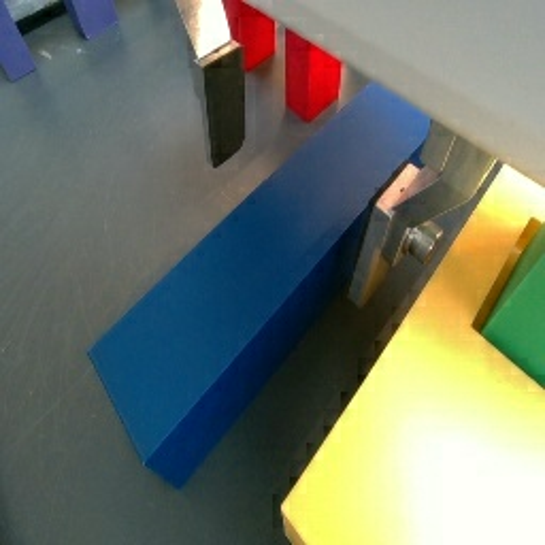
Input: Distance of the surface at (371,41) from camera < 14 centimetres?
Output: yes
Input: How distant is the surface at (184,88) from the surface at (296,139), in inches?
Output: around 3.6 inches
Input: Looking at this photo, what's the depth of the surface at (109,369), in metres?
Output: around 0.106 metres
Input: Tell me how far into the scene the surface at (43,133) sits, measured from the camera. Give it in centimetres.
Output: around 22.3 centimetres
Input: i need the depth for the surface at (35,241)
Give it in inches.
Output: around 7.2 inches
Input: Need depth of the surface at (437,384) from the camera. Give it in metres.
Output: around 0.081 metres
